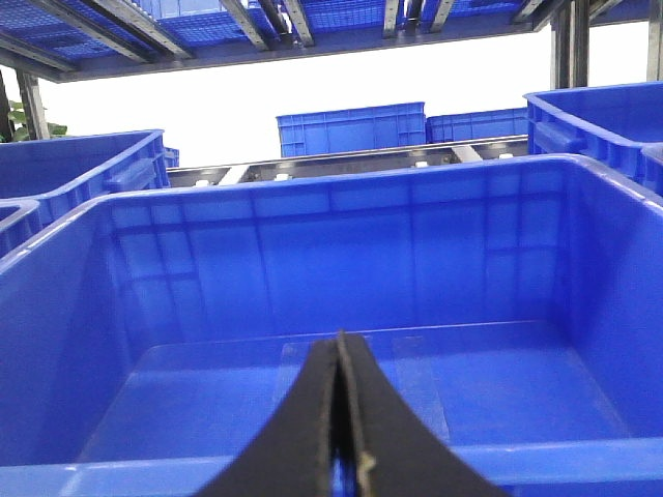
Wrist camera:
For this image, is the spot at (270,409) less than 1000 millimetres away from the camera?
Yes
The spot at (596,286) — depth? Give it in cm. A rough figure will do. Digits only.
40
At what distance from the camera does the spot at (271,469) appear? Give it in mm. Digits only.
67
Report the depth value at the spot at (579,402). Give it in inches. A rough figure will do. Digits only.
15
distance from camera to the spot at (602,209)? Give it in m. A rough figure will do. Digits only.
0.38
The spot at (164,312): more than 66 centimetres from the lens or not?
No
